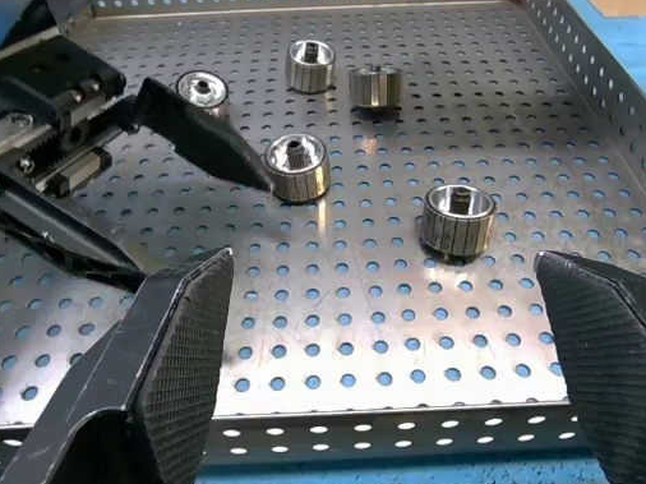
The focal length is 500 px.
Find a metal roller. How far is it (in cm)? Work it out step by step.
Pixel: (457, 211)
Endpoints: (423, 214), (490, 227)
Span in pixels = sqrt((490 - 423)^2 + (227 - 214)^2) = 68 px
Physical span: about 3.2 cm
Depth = focal length * physical span / span in pixels = 500 * 3.2 / 68 = 23.5 cm
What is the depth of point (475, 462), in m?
0.199
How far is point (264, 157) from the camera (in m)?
0.288
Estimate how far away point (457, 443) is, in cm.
19.2
